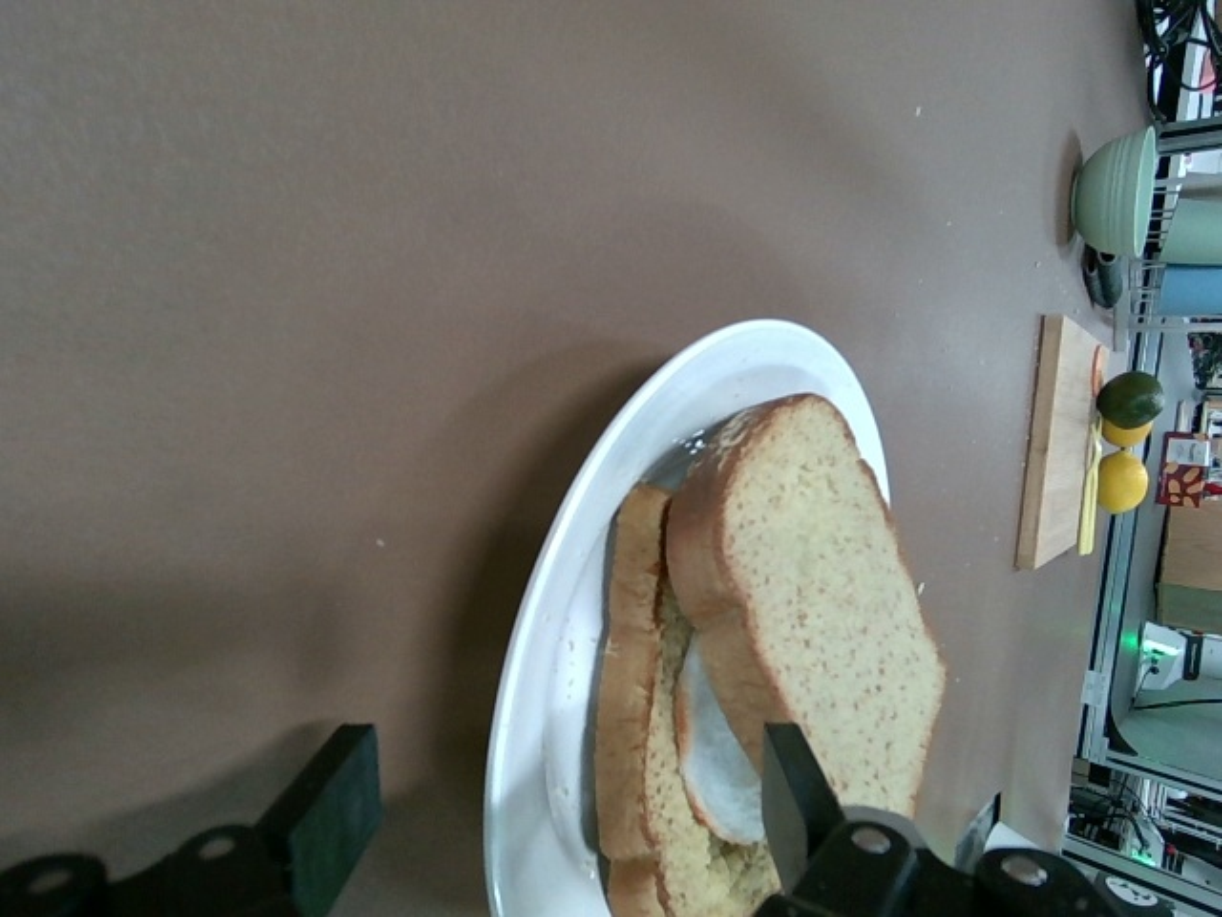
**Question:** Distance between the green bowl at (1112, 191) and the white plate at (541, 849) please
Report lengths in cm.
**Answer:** 77.4 centimetres

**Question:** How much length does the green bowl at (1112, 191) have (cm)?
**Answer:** 10.4 centimetres

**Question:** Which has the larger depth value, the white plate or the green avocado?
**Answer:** the green avocado

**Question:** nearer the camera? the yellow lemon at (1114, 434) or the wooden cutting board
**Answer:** the wooden cutting board

